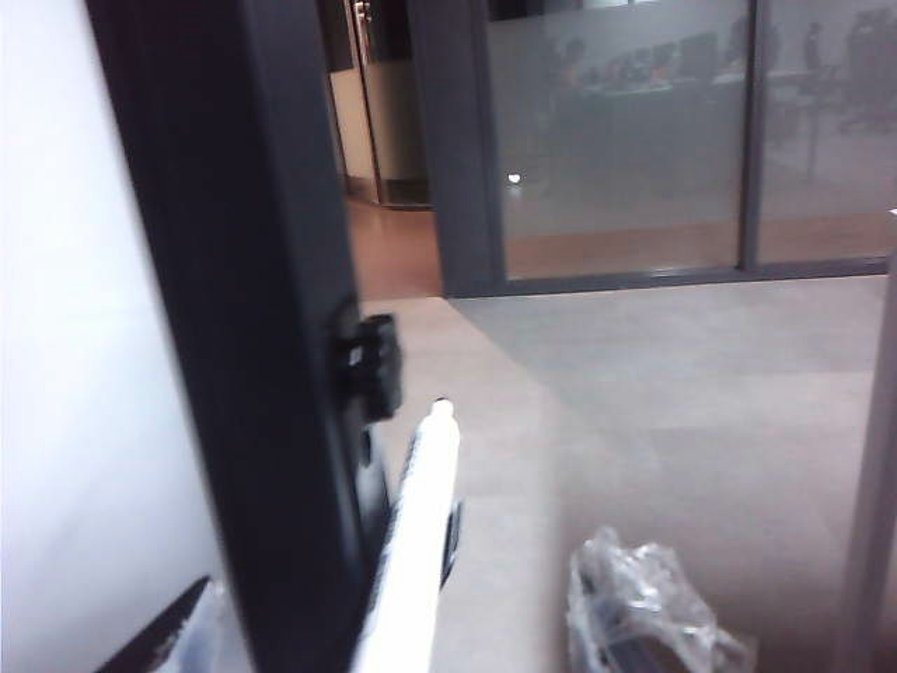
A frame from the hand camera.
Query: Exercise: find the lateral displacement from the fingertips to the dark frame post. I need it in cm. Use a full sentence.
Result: The arm's lateral step to align the jaws with the dark frame post is 3.0 cm left.
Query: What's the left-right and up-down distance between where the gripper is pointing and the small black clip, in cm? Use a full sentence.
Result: Getting the TCP in line with the small black clip takes 1.1 cm left and 0.8 cm up.
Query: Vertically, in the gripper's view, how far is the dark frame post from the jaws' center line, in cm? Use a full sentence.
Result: On the wrist cam picture, the dark frame post is away from where the fingers aim, vertically, by 1.5 cm up.
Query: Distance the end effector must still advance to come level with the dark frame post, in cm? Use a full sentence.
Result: The forward offset of the dark frame post from the gripper's fingertips along the gripper's axis is 4.0 cm.
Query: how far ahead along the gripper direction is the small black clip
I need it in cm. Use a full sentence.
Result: The approach depth from the fingertips to the small black clip is about 4.6 cm.
